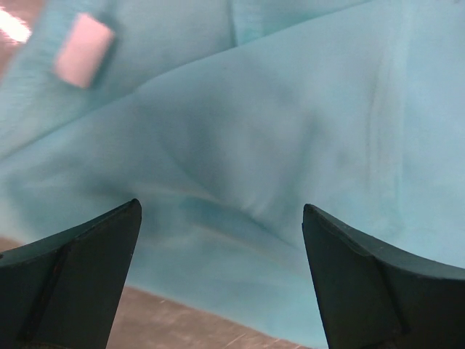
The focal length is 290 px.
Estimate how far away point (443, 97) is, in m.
0.176
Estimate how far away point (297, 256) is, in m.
0.214
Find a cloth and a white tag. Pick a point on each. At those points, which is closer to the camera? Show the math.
Cloth: pixel (276, 131), depth: about 16.0 cm
White tag: pixel (83, 49), depth: about 12.0 cm
Comparison: 12.0 < 16.0
Answer: white tag
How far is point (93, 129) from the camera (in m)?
0.136
